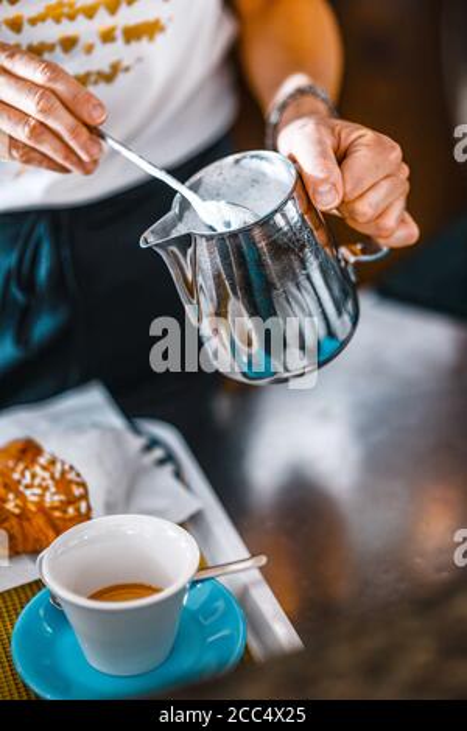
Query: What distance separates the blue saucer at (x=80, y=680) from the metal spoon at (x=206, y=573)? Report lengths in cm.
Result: 10.3 centimetres
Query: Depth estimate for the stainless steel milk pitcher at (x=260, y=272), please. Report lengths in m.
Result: 0.880 metres
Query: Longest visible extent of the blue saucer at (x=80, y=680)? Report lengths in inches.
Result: 5.2 inches
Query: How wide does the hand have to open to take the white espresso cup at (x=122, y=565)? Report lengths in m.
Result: 0.088 metres
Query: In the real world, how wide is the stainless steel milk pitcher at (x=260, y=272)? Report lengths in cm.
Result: 13.3 centimetres
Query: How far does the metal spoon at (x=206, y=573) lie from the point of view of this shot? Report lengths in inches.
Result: 36.0 inches
